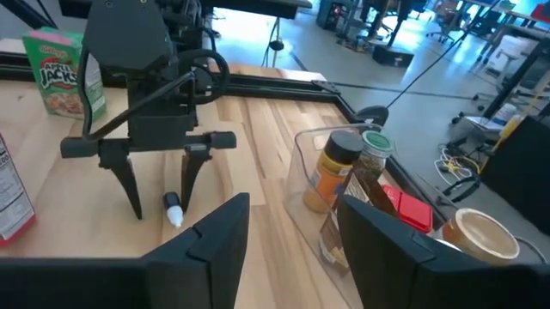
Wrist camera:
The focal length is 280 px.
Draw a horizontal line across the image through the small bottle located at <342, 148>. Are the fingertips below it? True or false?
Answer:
true
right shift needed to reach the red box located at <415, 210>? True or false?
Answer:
true
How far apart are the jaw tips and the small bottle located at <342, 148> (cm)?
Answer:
about 23.8 centimeters
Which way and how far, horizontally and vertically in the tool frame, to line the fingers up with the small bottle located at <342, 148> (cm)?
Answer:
right: 7.3 centimeters, down: 5.3 centimeters
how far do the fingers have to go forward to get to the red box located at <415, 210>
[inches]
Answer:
about 7.1 inches
